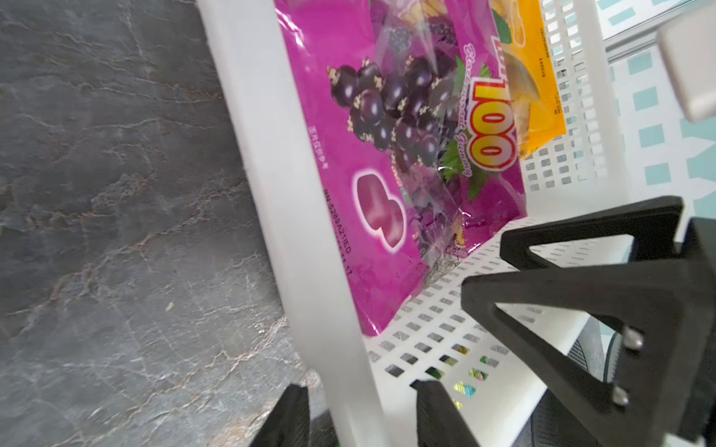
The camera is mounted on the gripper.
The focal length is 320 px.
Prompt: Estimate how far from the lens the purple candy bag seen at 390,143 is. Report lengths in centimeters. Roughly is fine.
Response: 16 centimetres

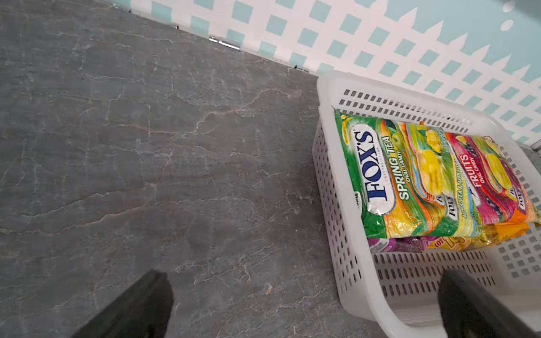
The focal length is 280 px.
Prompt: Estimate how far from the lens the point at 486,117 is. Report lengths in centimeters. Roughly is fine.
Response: 41 centimetres

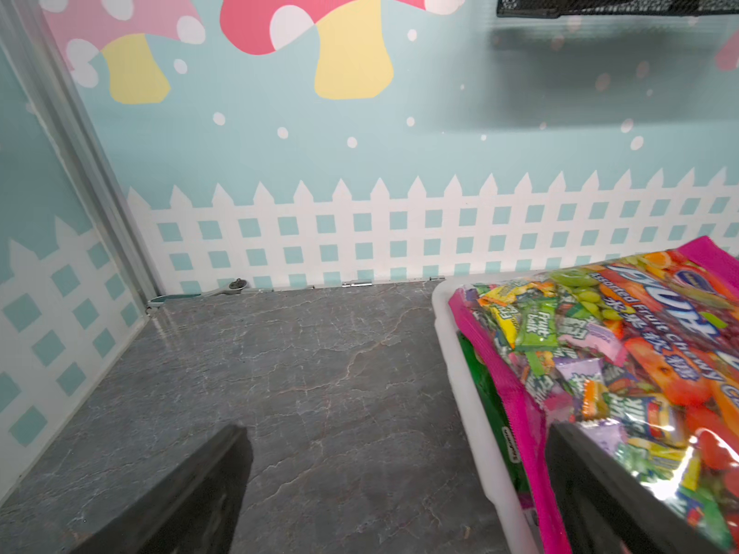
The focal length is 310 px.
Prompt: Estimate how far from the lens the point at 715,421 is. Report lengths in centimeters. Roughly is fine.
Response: 15 centimetres

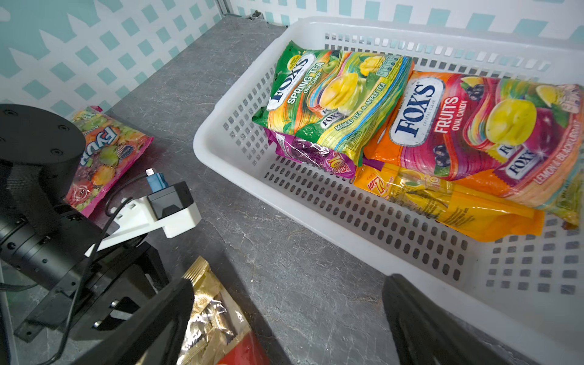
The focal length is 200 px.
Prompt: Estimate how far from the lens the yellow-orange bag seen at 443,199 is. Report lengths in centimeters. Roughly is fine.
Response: 20 centimetres

